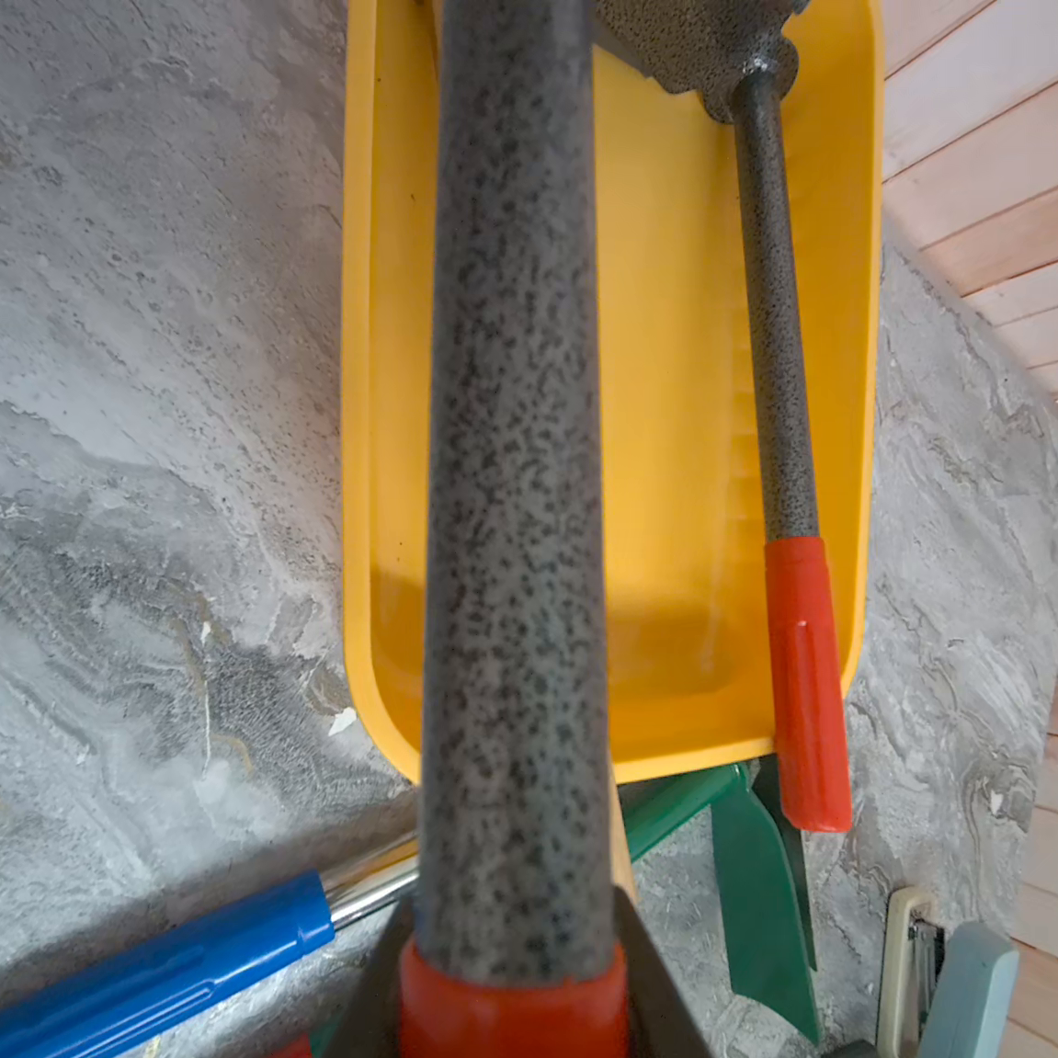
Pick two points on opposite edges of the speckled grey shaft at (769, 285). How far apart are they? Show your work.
Actual span ≈ 20.9 cm
Edge pixels: (751, 74), (792, 536)
Apparent span = √((792 − 751)² + (536 − 74)²) = 464 px
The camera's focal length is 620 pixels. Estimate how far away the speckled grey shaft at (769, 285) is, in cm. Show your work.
Depth = focal length × actual span ÷ apparent span = 620 × 20.9 ÷ 464 = 27.9 cm
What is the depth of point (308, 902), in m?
0.227
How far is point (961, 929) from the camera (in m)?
0.405
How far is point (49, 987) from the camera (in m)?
0.199
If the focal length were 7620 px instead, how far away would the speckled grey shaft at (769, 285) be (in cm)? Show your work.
Depth = focal length × actual span ÷ apparent span = 7620 × 20.9 ÷ 464 = 343.2 cm
